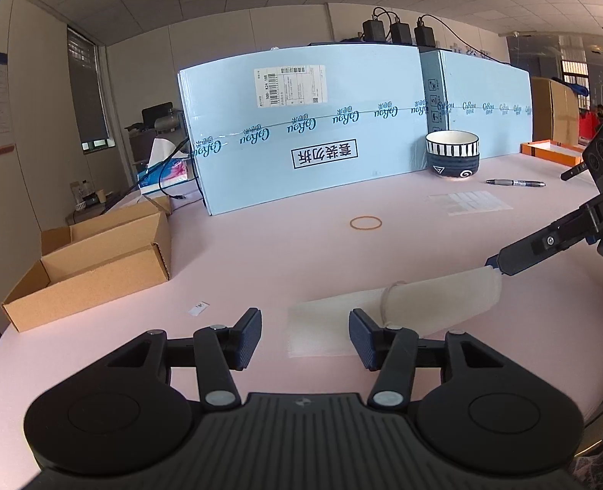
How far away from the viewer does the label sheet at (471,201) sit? Approximately 392 mm.
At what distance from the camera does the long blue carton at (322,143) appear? I'd say 509 mm.
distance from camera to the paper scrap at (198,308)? The depth is 265 mm.
